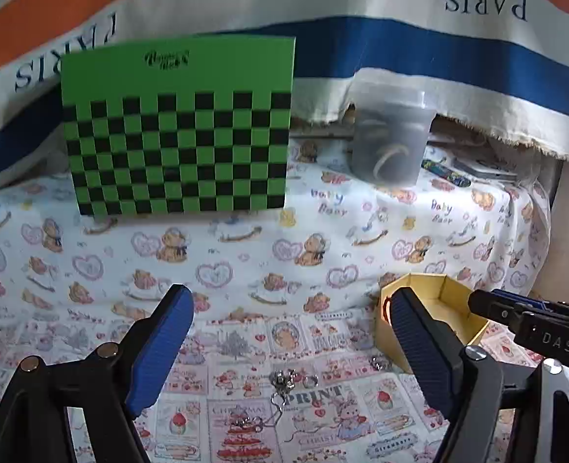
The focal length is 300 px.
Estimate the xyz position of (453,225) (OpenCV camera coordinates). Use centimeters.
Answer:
(19.4, -0.4, 30.7)

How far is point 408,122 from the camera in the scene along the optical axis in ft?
0.86

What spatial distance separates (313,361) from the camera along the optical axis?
0.27 metres

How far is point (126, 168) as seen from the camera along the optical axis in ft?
0.65

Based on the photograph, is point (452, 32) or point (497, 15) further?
point (452, 32)

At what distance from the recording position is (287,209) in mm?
265

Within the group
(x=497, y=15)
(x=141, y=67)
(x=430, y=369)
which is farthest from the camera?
(x=497, y=15)

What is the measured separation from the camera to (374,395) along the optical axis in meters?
0.23

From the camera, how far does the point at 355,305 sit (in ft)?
1.13

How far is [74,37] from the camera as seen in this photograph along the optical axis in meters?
0.18

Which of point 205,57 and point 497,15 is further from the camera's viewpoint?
point 497,15

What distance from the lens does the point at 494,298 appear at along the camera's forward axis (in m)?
0.17

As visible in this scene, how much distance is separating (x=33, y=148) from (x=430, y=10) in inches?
19.04

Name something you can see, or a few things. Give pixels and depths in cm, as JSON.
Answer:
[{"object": "gold box", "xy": [438, 298], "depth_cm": 34.2}]

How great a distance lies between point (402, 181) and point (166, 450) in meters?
0.33

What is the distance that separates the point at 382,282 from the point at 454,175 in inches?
6.21

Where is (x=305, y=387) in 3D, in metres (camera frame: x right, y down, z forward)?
(0.018, 0.141, 0.245)

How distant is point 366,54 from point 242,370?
33.0 centimetres
